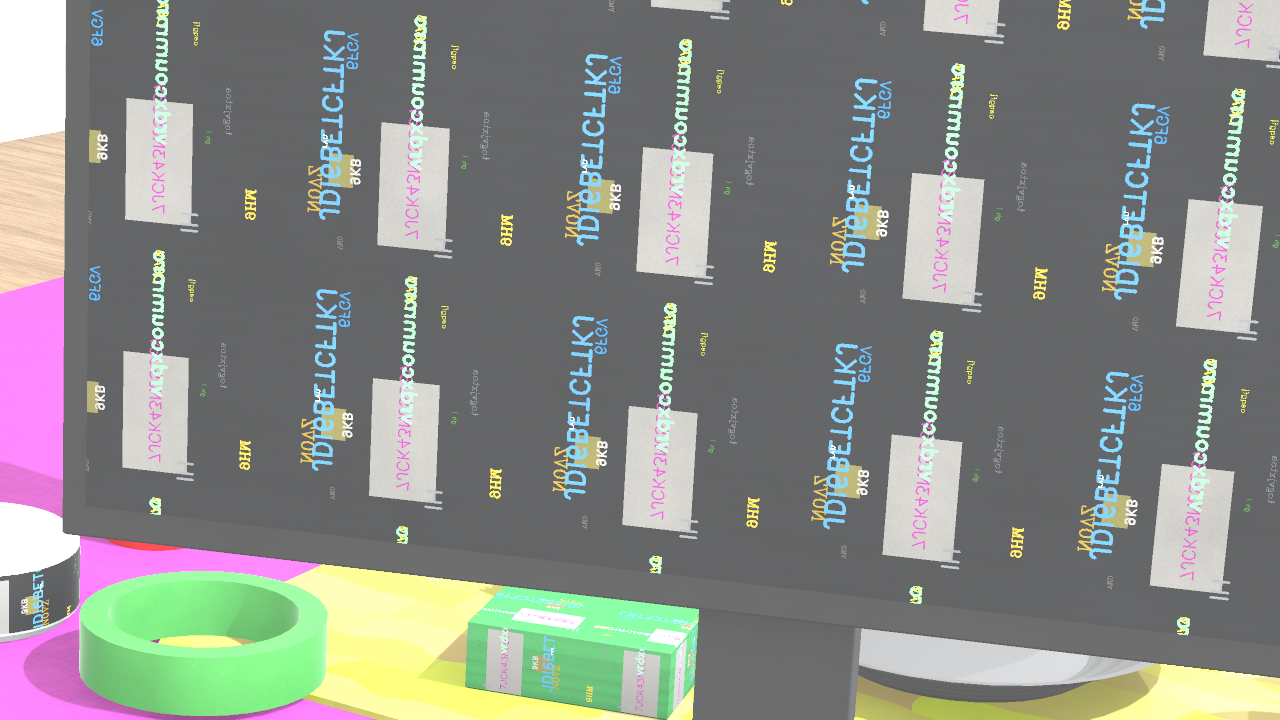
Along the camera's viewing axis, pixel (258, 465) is 119.8 cm out.
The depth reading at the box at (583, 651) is 133.1 cm.
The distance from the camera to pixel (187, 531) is 121.0 cm.
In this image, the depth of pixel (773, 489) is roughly 116.3 cm.
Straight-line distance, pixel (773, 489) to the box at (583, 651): 19.5 cm.
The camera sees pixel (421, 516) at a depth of 119.1 cm.
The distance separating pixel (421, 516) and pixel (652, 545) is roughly 8.3 cm.
